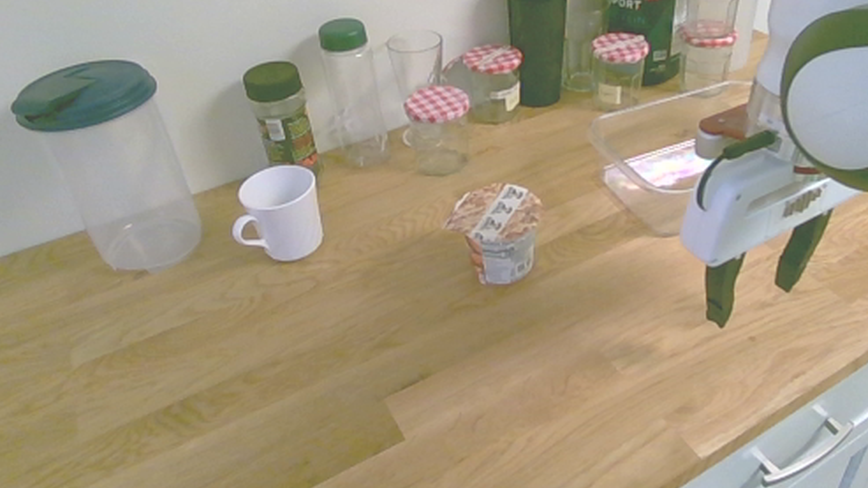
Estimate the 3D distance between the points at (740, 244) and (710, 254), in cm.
3.1
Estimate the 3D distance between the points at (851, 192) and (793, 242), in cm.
6.7
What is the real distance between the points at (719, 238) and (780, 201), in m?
0.064
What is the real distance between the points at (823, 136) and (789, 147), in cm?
13.2
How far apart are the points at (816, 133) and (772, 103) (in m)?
0.126
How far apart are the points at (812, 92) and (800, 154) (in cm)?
13.9
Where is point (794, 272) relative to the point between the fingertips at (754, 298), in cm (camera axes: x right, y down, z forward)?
3.7, -2.4, 0.1
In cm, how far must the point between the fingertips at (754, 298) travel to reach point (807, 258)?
5.9
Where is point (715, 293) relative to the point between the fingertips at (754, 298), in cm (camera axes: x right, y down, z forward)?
-4.7, -1.0, -3.8
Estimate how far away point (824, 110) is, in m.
0.364
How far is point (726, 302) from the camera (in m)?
0.587
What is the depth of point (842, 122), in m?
0.358
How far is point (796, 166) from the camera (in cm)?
51.8
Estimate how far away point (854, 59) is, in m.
0.348
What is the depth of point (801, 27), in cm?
45.4
